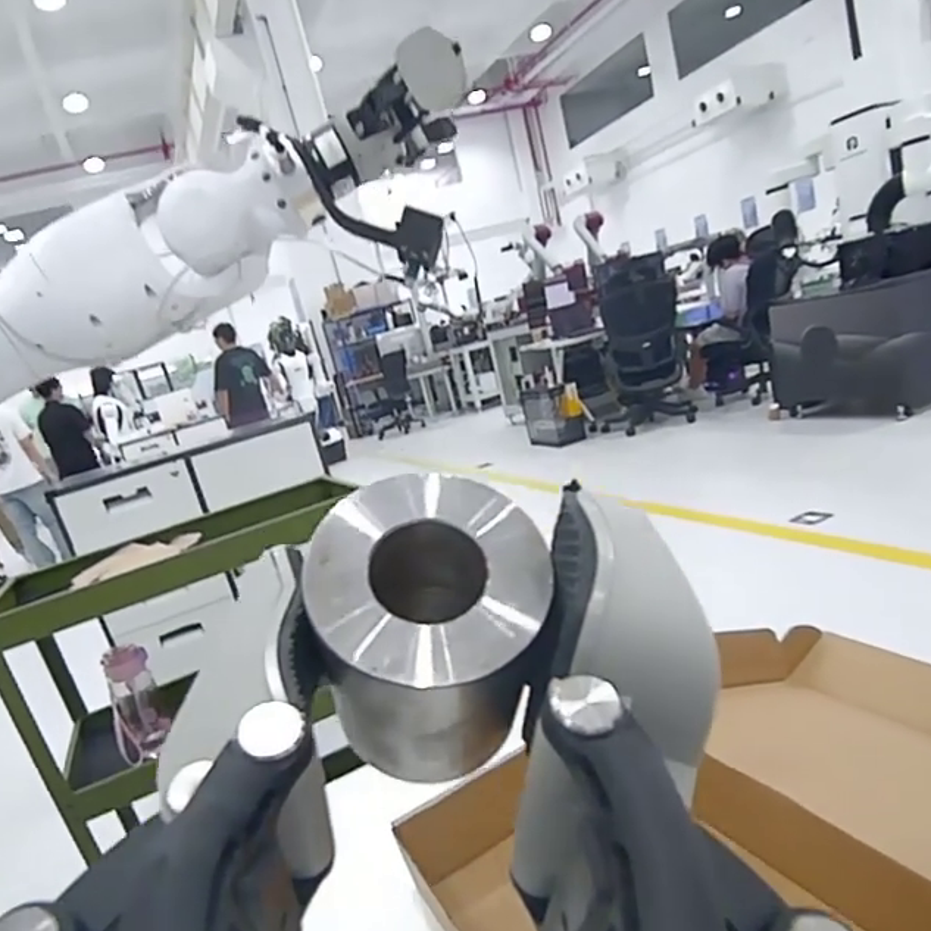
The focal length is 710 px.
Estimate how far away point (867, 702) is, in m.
0.591
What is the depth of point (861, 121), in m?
3.180
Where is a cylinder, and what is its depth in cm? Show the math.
Location: (421, 662)
Endpoints: (302, 585), (531, 660)
Size in the image = √((531 − 302)² + (660 − 585)²) = 241 px
Real size ≈ 3.8 cm
Depth = focal length × real size / size in the image = 710 × 3.8 / 241 = 11.2 cm
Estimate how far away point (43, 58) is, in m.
4.983
